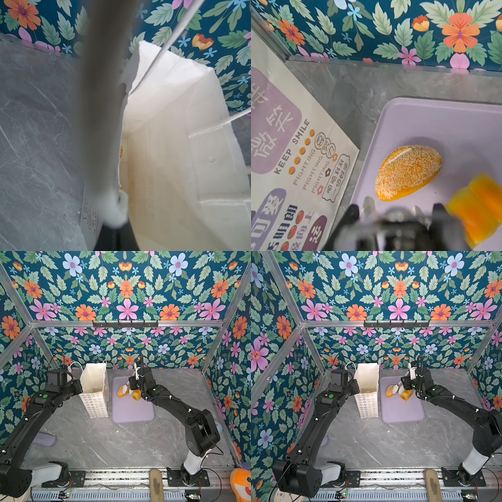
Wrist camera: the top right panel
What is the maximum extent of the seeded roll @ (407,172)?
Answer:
112 mm
